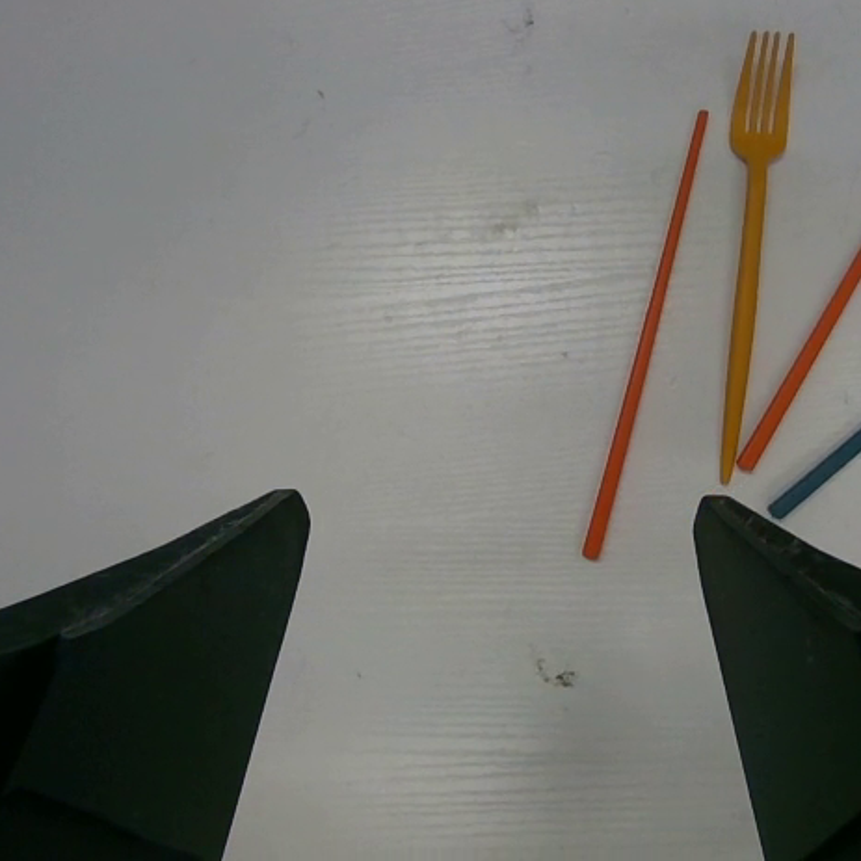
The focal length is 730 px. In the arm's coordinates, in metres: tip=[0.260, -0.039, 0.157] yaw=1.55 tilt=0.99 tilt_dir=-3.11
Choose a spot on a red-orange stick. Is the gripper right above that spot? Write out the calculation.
Red-orange stick: pixel (605, 497)
Going straight down, the gripper lands at: (543, 505)
Gap right in the picture ~ 0.025 m
Gap up in the picture ~ 0.004 m
Picture right, in the arm's axes = (cos(yaw), sin(yaw)) = (cos(1.55), sin(1.55)) = (0.021, 1.000)
Picture up, in the arm's axes = (-sin(yaw), cos(yaw)) = (-1.000, 0.021)
Move = gap right * picture right + gap up * picture up = 0.025 * (0.021, 1.000) + 0.004 * (-1.000, 0.021) = (-0.003, 0.025) m
Target = tip + move = (0.260, -0.039) + (-0.003, 0.025) = (0.257, -0.014) m
Length of the move = sqrt((-0.003)**2 + 0.025**2) = 0.025 m
Lined up (within 0.02 m)? 0.025 >= 0.02, so no
